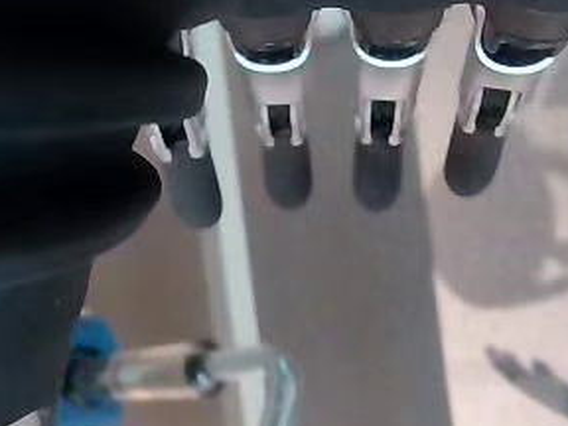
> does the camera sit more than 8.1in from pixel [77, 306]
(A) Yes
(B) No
B
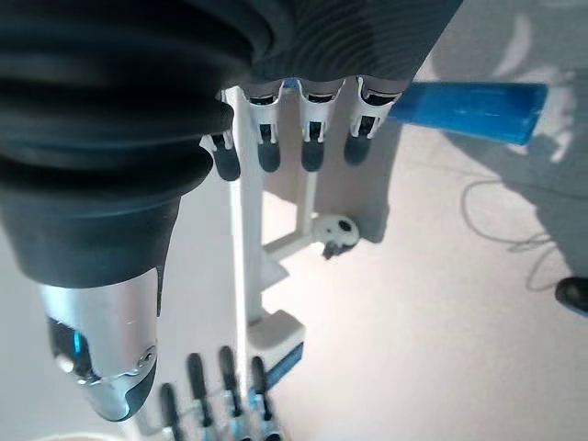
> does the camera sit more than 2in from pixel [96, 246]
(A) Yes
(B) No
A
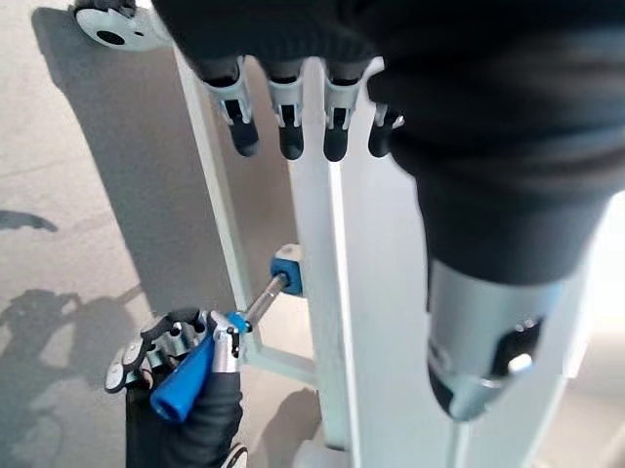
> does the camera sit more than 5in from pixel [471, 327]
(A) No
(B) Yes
A
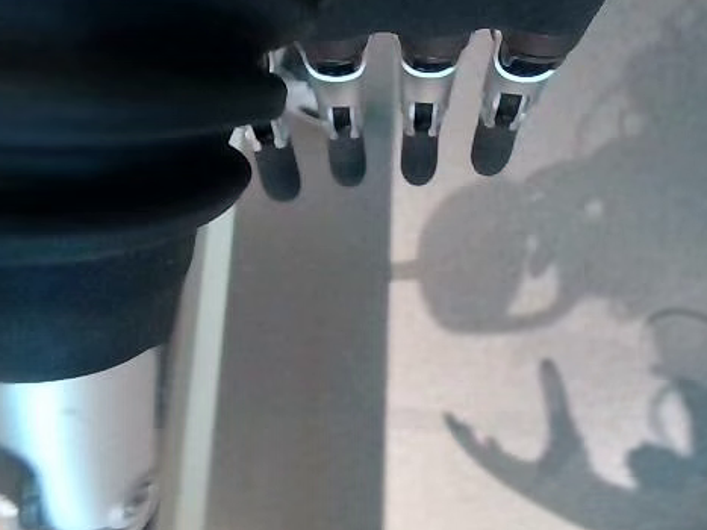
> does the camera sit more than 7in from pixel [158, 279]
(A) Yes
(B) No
B
